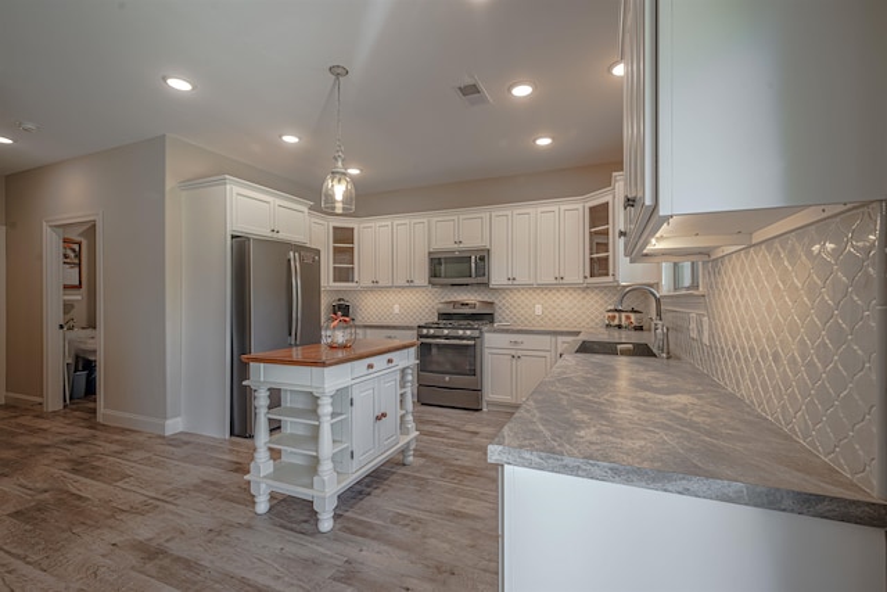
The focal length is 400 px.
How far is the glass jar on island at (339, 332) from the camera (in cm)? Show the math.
Opposite edges: (338, 312), (338, 348)
Physical size ≈ 22.9 cm
Apparent size = 348 − 312 = 36 px
Distance from the camera = focal length × physical size ÷ apparent size = 400 × 22.9 ÷ 36 = 254.4 cm
